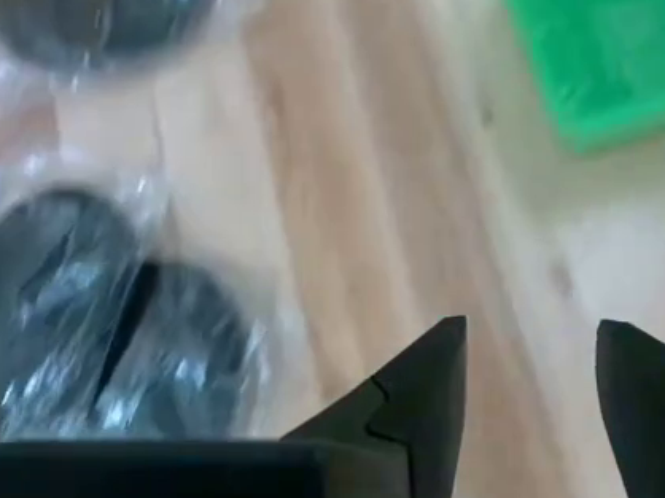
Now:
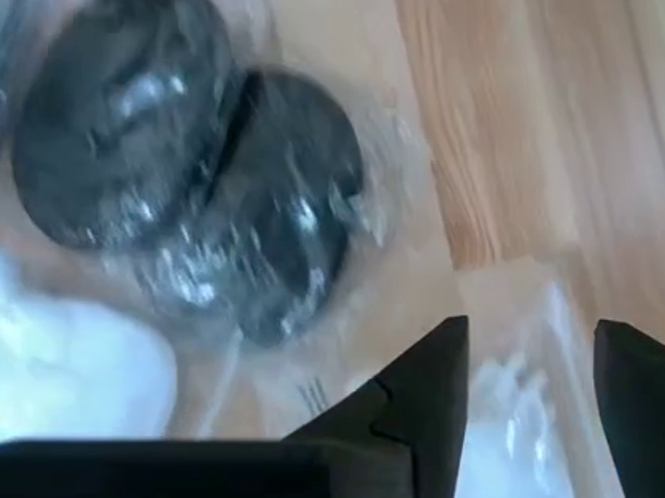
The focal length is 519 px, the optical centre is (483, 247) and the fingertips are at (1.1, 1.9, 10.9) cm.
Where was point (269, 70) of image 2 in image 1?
[165, 262]
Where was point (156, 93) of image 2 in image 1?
[65, 285]
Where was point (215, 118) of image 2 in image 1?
[116, 301]
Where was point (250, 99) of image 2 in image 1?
[149, 285]
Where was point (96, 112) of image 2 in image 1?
[11, 306]
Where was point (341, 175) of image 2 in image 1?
[226, 344]
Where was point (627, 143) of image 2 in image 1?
[478, 300]
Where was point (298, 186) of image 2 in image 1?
[189, 354]
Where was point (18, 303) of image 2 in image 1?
out of view
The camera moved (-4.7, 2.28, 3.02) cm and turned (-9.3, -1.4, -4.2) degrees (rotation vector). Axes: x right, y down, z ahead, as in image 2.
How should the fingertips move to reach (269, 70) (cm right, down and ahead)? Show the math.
Match in image 1: (165, 262)
Lens distortion: small
Corrected for the turn = (165, 262) rotated by (9.3, 1.4, 4.2) degrees = (181, 155)
Parallax in x = 181 - 269 = -88 px
Pixels from centre = 181 - 483 = -302 px
Depth = (focal length * move right - pixels from centre * move ahead) / parallax = (519 * (-4.7) - (-302) * 3.02) / (-88) = (-2439.3 - (-912.04)) / (-88) = -1527.26 / (-88) = 17.4 cm
Right of the camera = (x - centre x) * depth / focal length = (269 - 483) * 17.4 / 519 = -7.2 cm
Down from the camera = (y - centre y) * depth / focal length = (70 - 247) * 17.4 / 519 = -5.9 cm
From the fingertips = (right, down, depth) - fingertips = (-7.2, -5.9, 17.4) - (1.1, 1.9, 10.9) = (-8.3, -7.8, 6.5) cm
Between the fingers? no
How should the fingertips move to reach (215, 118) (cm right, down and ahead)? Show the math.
Match in image 1: (116, 301)
Lens distortion: small
Corrected for the turn = (116, 301) rotated by (9.3, 1.4, 4.2) degrees = (135, 190)
Parallax in x = 135 - 215 = -80 px
Pixels from centre = 135 - 483 = -348 px
Depth = (focal length * move right - pixels from centre * move ahead) / parallax = (519 * (-4.7) - (-348) * 3.02) / (-80) = (-2439.3 - (-1050.96)) / (-80) = -1388.34 / (-80) = 17.4 cm
Right of the camera = (x - centre x) * depth / focal length = (215 - 483) * 17.4 / 519 = -9.0 cm
Down from the camera = (y - centre y) * depth / focal length = (118 - 247) * 17.4 / 519 = -4.3 cm
From the fingertips = (right, down, depth) - fingertips = (-9.0, -4.3, 17.4) - (1.1, 1.9, 10.9) = (-10.1, -6.2, 6.5) cm
Between the fingers? no
